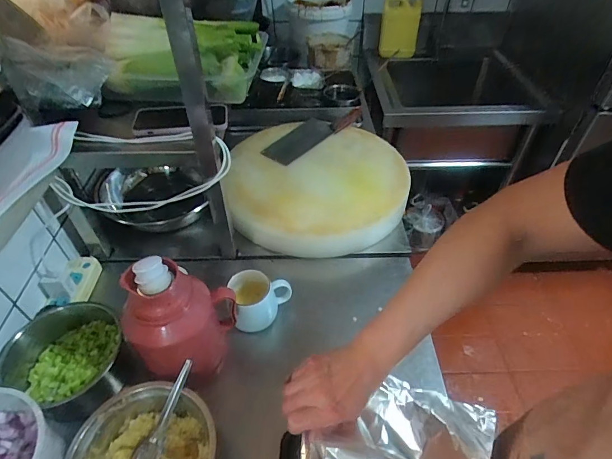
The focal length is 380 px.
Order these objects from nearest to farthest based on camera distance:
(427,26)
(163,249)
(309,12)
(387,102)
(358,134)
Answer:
1. (163,249)
2. (358,134)
3. (387,102)
4. (309,12)
5. (427,26)

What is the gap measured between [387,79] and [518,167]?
2.198ft

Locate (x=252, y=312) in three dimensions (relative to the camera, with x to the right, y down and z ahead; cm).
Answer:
(-9.3, 14.5, 67.1)

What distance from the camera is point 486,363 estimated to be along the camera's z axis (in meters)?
1.557

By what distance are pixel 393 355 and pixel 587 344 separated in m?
1.584

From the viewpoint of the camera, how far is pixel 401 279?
2.604 feet

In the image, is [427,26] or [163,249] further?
[427,26]

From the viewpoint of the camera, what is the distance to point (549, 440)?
321 millimetres

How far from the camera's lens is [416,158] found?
59.17 inches

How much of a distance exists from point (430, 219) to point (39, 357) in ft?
5.242

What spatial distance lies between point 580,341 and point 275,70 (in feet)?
5.438

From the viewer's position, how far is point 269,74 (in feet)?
4.521

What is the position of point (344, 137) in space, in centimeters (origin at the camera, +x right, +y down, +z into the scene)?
(10.3, -25.0, 103.9)

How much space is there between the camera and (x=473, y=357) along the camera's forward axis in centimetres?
155.8

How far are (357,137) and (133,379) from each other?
770 millimetres

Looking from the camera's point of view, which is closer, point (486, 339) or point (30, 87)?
point (30, 87)

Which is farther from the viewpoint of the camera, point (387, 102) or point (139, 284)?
point (387, 102)

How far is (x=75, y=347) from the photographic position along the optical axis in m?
0.650

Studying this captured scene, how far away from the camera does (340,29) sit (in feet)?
5.200

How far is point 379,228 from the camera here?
83.9 cm

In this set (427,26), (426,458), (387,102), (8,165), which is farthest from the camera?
(427,26)

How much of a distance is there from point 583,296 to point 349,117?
1257mm

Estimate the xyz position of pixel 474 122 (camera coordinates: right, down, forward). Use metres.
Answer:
(0.594, -0.378, 1.350)
